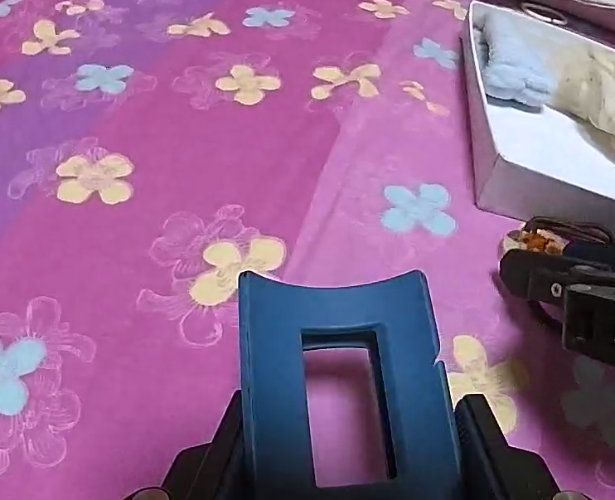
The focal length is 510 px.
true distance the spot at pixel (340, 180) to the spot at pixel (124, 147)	10.8 cm
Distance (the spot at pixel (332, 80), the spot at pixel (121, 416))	22.4 cm
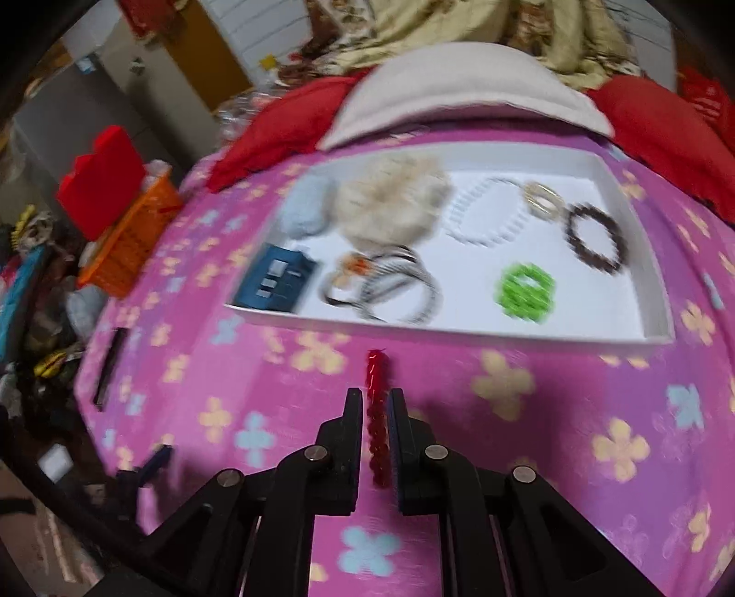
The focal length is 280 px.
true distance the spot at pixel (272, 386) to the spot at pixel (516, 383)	17.4 cm
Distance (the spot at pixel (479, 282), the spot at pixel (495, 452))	11.5 cm
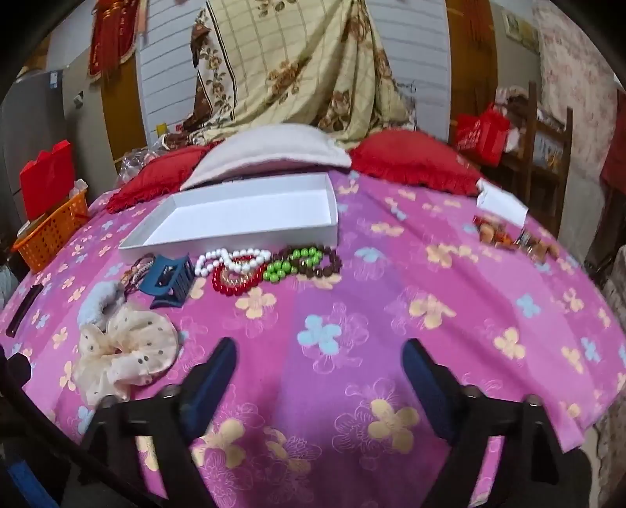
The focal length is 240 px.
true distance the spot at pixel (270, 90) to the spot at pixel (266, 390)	113.3 cm
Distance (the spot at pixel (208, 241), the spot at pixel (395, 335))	23.8 cm
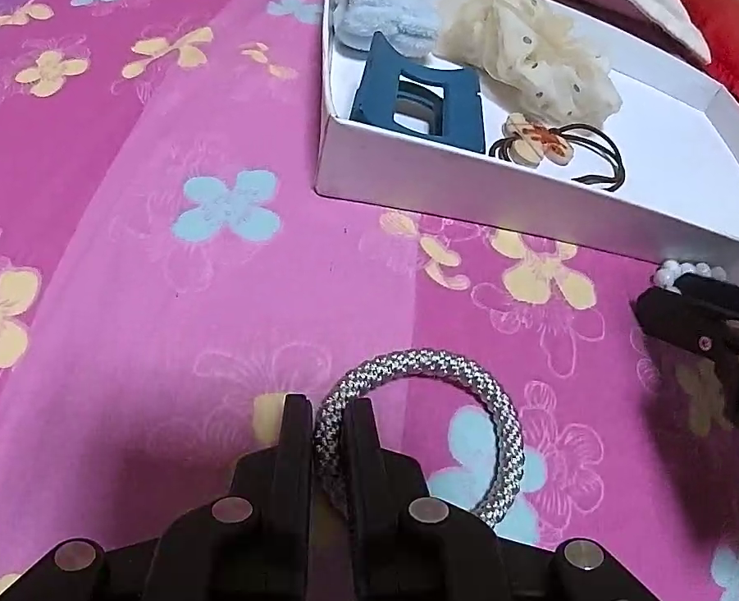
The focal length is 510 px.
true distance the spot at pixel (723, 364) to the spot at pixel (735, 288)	5.4 cm
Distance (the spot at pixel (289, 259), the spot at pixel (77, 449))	8.5 cm
